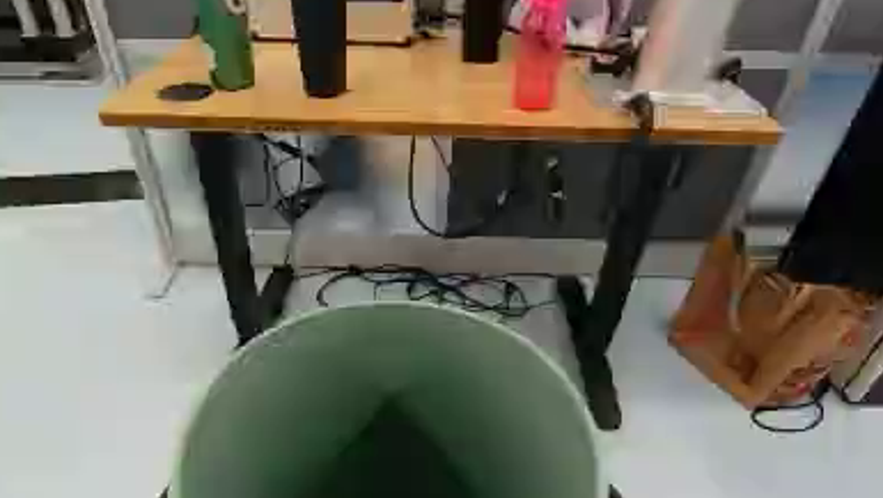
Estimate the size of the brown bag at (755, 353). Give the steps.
True size ≈ 30.3 cm
Edges: (734, 397), (791, 280)
Apparent size = √((791 - 734)² + (397 - 280)²) = 130 px
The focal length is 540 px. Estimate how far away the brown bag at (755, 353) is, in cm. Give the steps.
Distance = focal length × true size / apparent size = 540 × 30.3 / 130 = 125.9 cm
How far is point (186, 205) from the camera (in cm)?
164.1
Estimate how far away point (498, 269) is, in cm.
166.6
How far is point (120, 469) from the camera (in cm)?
112.9
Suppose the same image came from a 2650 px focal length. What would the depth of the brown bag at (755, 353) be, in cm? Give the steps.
Distance = focal length × true size / apparent size = 2650 × 30.3 / 130 = 617.7 cm
